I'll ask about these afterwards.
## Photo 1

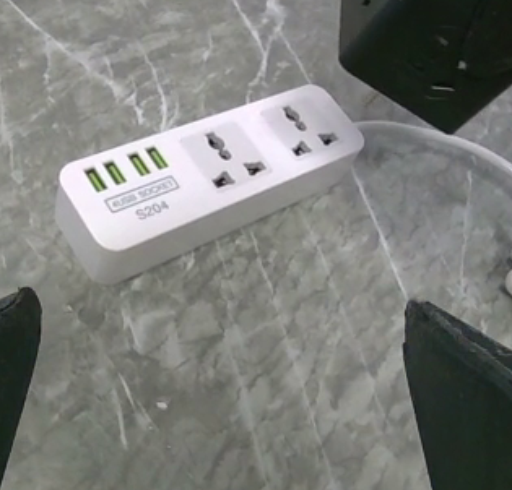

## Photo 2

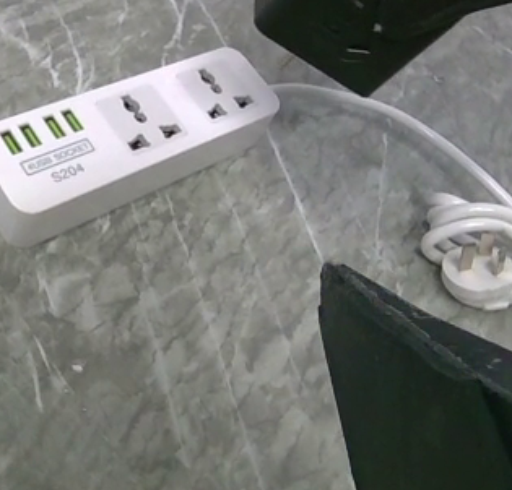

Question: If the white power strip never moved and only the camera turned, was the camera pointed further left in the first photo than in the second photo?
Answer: Yes

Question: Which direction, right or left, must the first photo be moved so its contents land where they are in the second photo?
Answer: Left

